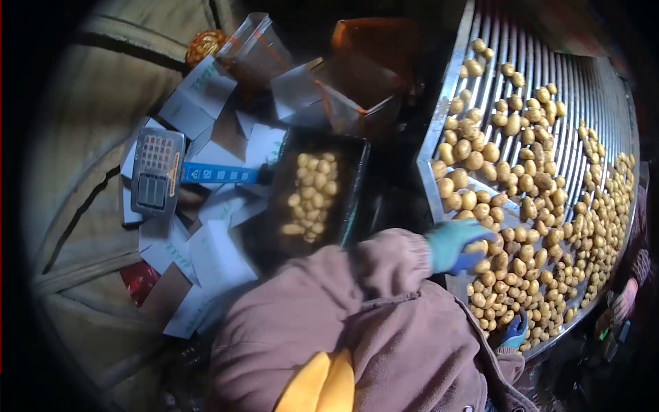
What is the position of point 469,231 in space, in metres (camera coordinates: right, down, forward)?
(0.203, 0.033, 0.288)

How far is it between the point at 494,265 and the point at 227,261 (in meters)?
1.14

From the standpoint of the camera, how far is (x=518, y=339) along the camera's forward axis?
303 millimetres

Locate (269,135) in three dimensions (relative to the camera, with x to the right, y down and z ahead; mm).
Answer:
(-393, -410, 1051)

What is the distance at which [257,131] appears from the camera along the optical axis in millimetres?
1069

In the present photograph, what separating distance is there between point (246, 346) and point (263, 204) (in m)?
1.03

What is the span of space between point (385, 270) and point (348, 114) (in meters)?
0.61

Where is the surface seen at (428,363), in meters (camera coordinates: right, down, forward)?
(0.084, 0.146, 0.150)

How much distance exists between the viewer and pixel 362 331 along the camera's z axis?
9.65 inches

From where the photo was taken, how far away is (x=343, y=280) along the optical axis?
0.30 m

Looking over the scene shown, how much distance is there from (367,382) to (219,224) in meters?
1.12

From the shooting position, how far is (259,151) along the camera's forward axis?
1.03 metres

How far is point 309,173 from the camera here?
69.9 centimetres

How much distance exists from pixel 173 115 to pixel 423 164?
120.0 cm

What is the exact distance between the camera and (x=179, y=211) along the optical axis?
97.2cm

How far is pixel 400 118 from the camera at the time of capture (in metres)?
0.77

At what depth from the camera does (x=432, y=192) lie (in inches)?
15.25

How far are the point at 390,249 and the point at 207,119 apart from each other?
3.379 feet
